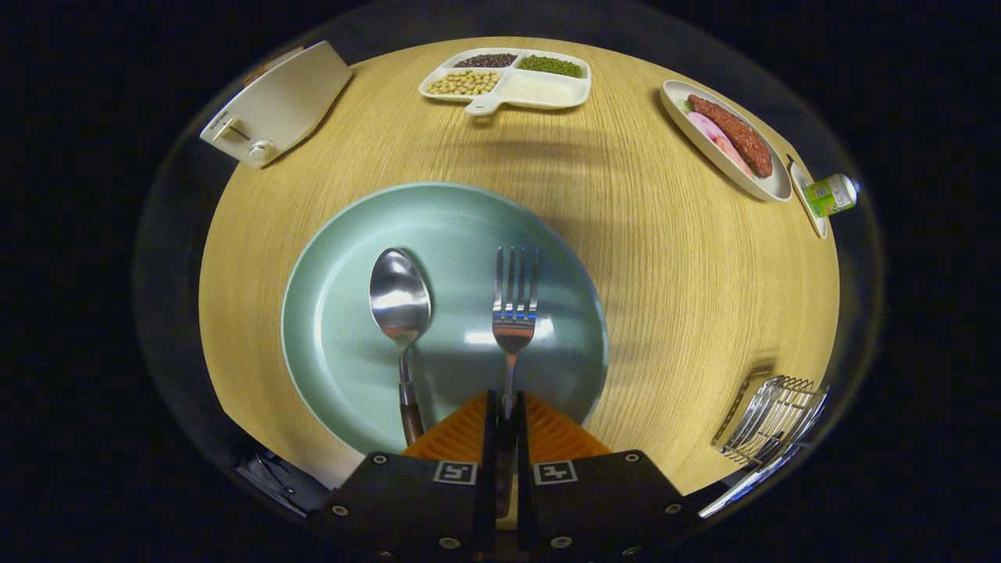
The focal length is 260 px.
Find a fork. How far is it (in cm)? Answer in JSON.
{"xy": [516, 307], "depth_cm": 14.7}
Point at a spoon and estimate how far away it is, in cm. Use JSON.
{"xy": [397, 288], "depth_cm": 14.8}
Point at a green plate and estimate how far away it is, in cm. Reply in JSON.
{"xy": [446, 221], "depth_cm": 15.2}
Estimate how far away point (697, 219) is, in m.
0.16
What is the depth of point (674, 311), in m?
0.16
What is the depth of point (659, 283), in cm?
16.1
